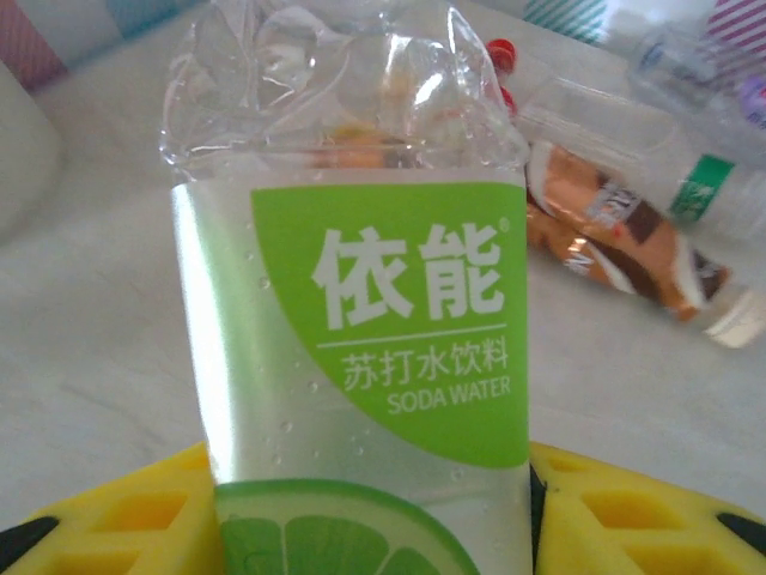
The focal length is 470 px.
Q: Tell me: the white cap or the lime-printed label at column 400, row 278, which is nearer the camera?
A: lime-printed label
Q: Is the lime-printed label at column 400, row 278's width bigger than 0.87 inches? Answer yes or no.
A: Yes
